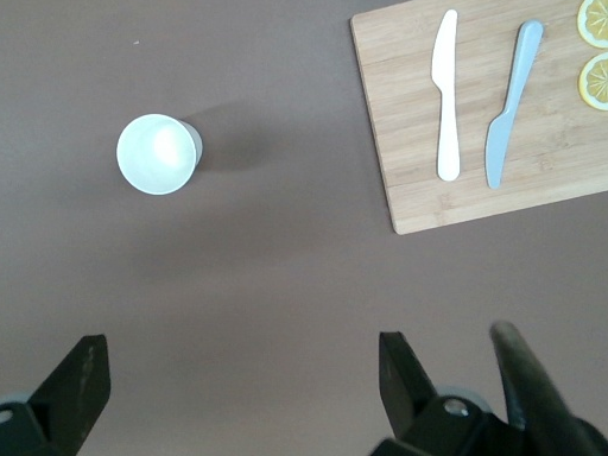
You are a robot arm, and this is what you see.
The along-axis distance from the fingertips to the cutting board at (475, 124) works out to 31.8 cm.
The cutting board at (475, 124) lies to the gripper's right.
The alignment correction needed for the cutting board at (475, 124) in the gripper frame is 22.3 cm right and 7.4 cm up.
